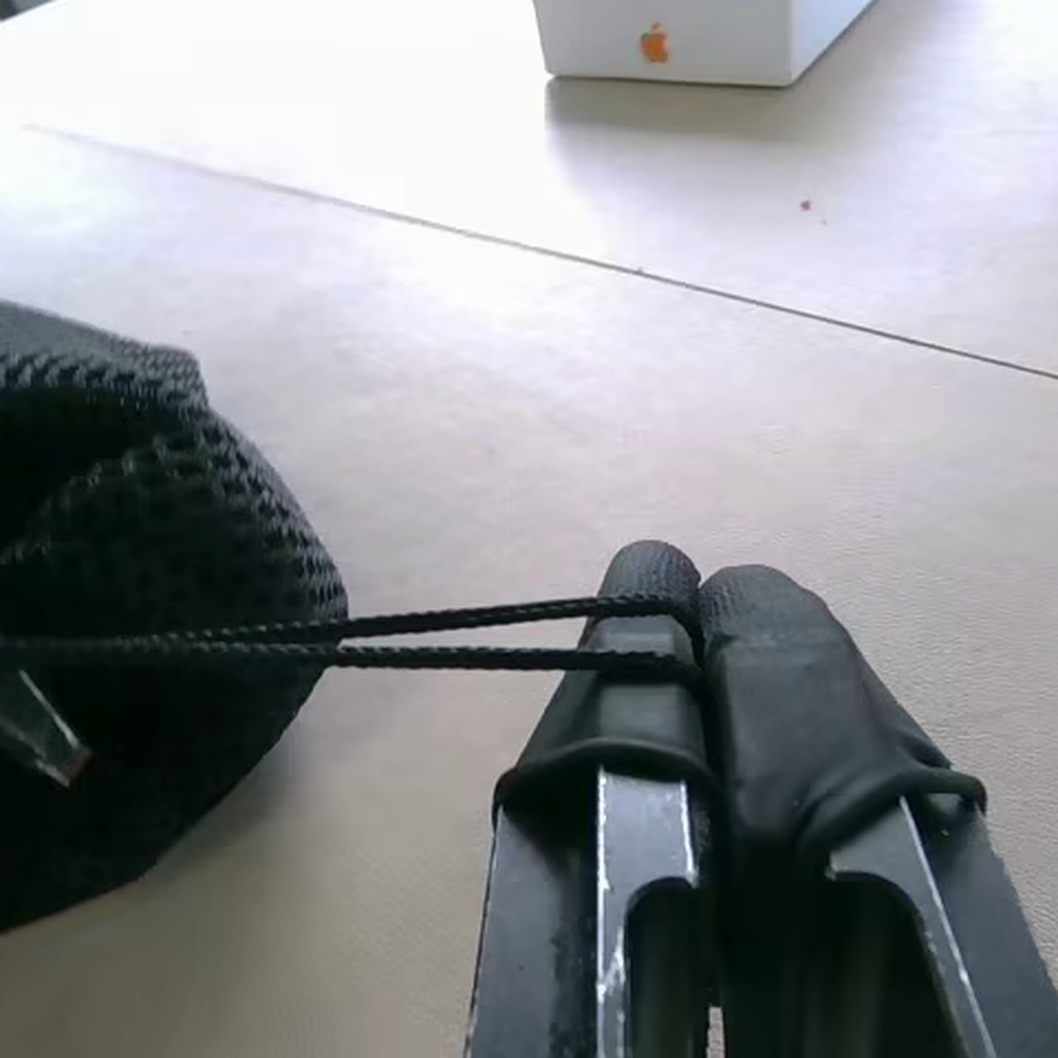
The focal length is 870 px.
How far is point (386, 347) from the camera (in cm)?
22.8
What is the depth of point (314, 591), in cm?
13.2
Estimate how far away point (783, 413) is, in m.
0.183
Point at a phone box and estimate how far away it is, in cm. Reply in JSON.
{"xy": [693, 34], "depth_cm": 28.7}
